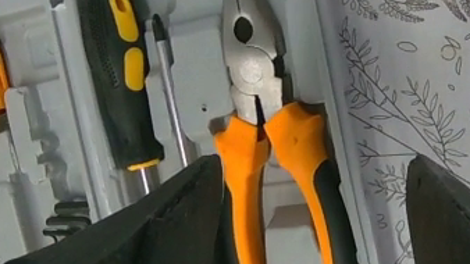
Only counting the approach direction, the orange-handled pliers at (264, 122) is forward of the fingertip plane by 53 mm.
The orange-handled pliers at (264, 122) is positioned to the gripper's left.
